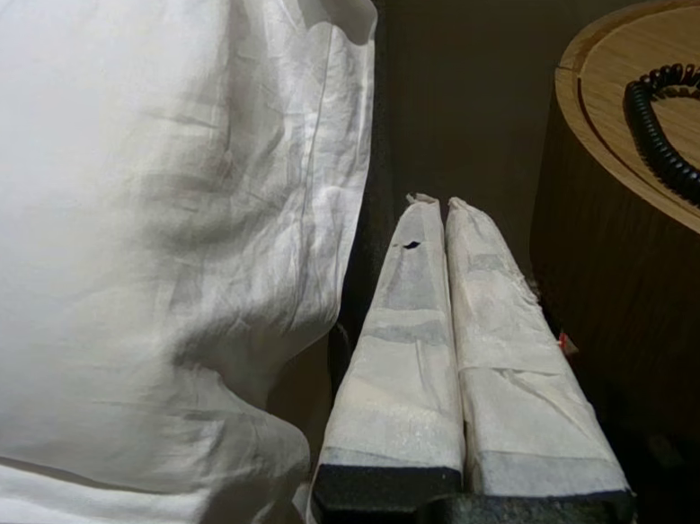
As seen in the photo, which lies farther from the camera: the spot at pixel (248, 389) or the spot at pixel (113, 482)?
a) the spot at pixel (113, 482) b) the spot at pixel (248, 389)
b
which one closer to camera, the white pillow at (63, 185) or the spot at pixel (199, 0)?
a) the white pillow at (63, 185) b) the spot at pixel (199, 0)
a
In three-dimensional space, how far apart are the white pillow at (63, 185) and the spot at pixel (199, 0)?
a) 7 cm b) 13 cm c) 4 cm
b
Distance to the spot at pixel (695, 48) exceeds distance to the spot at pixel (108, 248) by how much?
a) 19 cm b) 11 cm c) 3 cm d) 6 cm
a
How much distance separates the camera from the spot at pixel (40, 428)?
a) 11 cm b) 23 cm
b
Is it more than 50 cm from the camera to the spot at pixel (154, 409)?
a) Yes b) No
b
